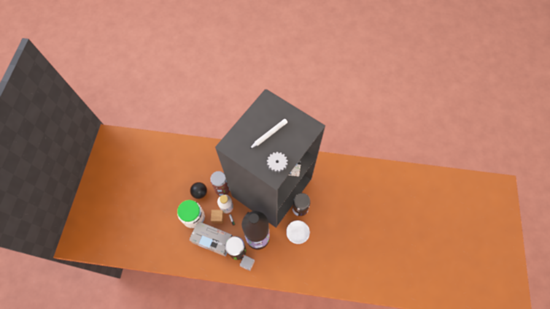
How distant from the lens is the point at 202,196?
149.1cm

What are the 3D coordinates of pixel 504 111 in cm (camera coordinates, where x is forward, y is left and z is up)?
(246.8, -147.0, 27.4)

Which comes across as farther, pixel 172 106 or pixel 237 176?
pixel 172 106

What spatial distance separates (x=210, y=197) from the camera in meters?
1.531

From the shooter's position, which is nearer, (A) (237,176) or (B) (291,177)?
(A) (237,176)

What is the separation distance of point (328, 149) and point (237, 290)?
97.2cm

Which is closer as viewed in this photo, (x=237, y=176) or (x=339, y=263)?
(x=237, y=176)

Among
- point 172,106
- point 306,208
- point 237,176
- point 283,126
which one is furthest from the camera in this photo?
point 172,106

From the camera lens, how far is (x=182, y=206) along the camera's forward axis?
1410 mm

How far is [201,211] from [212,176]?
13.6 centimetres

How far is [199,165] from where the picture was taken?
5.200 ft

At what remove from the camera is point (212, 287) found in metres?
2.046

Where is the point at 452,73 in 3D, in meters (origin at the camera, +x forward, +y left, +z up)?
(2.584, -1.193, 0.542)

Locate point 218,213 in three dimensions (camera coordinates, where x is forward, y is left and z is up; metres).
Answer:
(1.461, 0.216, -0.225)

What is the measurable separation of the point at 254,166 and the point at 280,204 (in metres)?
0.247

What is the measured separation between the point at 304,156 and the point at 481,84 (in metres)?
1.809

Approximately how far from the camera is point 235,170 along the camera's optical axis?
115.8 centimetres

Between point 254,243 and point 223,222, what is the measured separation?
0.202 m

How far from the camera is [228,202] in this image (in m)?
1.433

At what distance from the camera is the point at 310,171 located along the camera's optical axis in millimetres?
1482

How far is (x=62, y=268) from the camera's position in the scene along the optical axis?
2.084 m

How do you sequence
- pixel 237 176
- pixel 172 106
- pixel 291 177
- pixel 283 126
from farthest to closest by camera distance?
pixel 172 106, pixel 291 177, pixel 237 176, pixel 283 126

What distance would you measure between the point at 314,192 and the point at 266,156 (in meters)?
0.505
